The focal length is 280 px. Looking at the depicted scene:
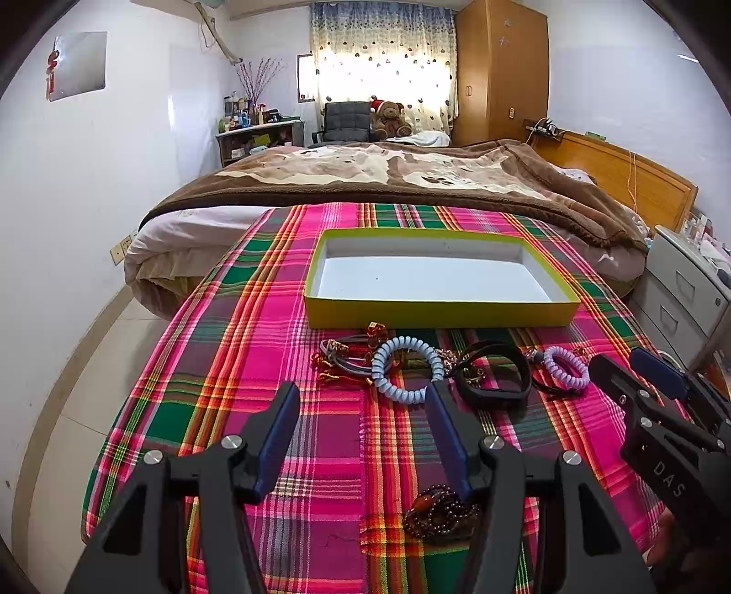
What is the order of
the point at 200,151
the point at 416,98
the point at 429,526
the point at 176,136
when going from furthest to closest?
the point at 416,98 → the point at 200,151 → the point at 176,136 → the point at 429,526

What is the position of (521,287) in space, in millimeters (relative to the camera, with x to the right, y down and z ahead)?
(195, -34, 302)

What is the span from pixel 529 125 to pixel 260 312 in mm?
2330

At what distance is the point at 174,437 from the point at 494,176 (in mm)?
1482

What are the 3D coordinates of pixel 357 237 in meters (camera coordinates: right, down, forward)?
(-0.005, -0.098, 0.347)

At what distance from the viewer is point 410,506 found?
132 mm

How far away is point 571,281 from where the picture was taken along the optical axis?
31.4 cm

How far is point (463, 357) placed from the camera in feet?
0.638

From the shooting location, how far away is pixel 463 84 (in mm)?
1742

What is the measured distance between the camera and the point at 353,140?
83.29 inches

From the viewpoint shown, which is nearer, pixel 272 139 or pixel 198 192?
pixel 198 192

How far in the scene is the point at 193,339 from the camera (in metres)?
0.234

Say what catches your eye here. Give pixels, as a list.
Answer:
- curtain (382, 69)

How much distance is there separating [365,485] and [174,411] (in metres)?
0.152

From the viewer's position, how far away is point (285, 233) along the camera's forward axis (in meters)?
0.413

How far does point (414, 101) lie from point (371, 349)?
2805 mm

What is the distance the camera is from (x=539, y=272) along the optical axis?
0.998 feet

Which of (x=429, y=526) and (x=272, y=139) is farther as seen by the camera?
(x=272, y=139)
